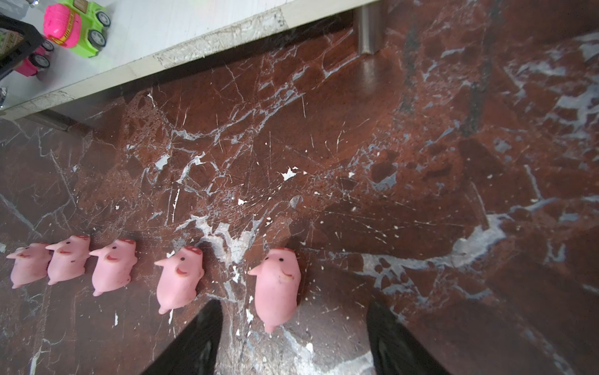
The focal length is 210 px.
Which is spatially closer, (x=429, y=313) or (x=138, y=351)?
(x=429, y=313)

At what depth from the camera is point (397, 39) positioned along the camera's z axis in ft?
0.56

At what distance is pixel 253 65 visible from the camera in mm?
221

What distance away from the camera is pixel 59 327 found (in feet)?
0.80

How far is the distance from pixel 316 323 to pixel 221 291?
0.09 metres

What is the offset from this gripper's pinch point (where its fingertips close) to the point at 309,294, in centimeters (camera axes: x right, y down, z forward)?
(1.4, 2.2, 6.1)

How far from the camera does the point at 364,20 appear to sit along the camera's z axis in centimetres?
15.2

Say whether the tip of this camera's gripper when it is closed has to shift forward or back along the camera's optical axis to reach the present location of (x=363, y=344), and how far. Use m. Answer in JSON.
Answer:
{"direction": "forward", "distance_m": 0.043}

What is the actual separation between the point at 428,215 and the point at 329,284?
0.08m

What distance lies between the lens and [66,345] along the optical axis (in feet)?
0.77

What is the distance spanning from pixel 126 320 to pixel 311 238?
0.677 ft

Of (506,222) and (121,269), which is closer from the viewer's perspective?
(506,222)

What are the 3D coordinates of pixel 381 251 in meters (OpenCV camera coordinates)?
(0.061, 0.040, 0.145)

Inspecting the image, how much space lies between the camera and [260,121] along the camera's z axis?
20.4 cm

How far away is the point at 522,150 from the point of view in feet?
0.42

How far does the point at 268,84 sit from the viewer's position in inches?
8.23

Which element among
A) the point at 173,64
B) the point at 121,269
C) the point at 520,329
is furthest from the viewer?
the point at 121,269

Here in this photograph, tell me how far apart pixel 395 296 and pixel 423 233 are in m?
0.04

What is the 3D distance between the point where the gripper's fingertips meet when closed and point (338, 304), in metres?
0.07

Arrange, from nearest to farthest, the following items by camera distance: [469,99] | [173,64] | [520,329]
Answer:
[520,329] → [469,99] → [173,64]

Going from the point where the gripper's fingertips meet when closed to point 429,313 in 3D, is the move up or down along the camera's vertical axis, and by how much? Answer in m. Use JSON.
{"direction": "down", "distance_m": 0.021}

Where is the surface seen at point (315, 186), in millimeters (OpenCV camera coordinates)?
(20, -2, 171)

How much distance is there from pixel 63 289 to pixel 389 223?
37.3 cm

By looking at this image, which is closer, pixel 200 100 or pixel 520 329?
pixel 520 329

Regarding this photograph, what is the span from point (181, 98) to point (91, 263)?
20.9 centimetres

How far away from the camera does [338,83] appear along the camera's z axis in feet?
0.60

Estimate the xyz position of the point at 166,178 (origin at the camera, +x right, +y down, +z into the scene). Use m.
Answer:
(-0.138, -0.011, 0.233)
